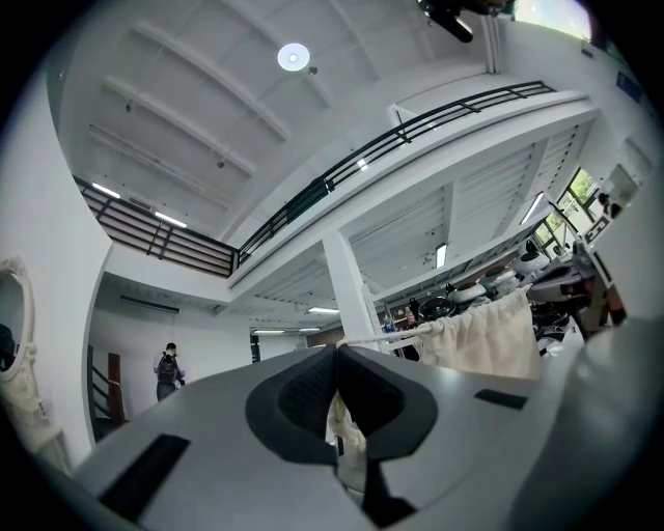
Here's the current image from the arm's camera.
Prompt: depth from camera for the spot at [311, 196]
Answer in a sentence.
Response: From the lens, the spot at [311, 196] is about 2368 millimeters away.

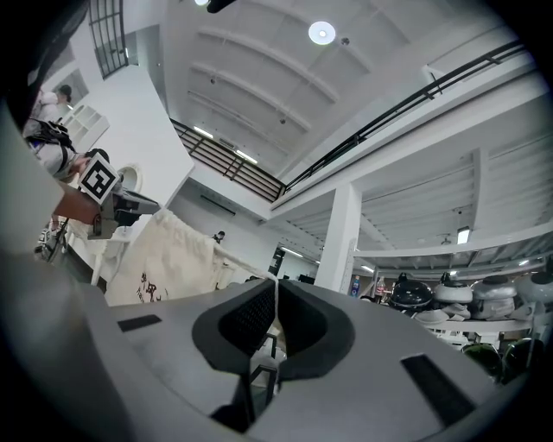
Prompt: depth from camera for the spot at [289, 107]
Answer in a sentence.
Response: From the lens, the spot at [289, 107] is about 3881 millimeters away.

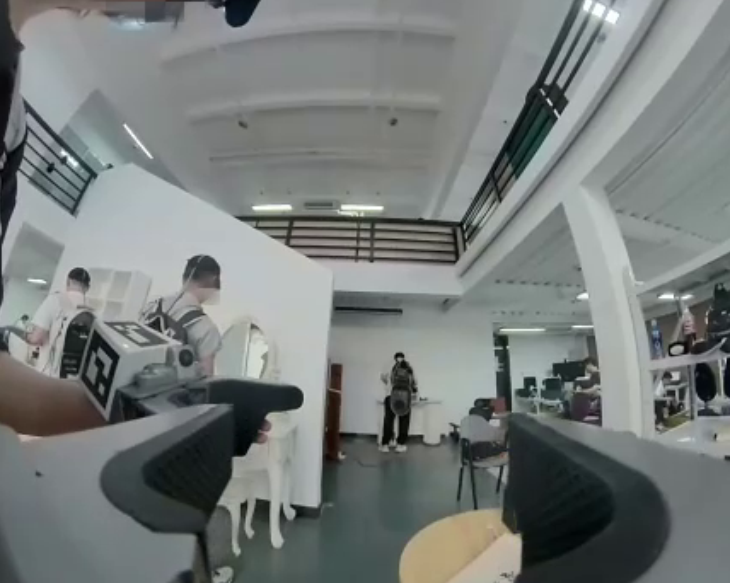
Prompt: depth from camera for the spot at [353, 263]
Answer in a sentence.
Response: From the lens, the spot at [353, 263] is about 3870 millimeters away.

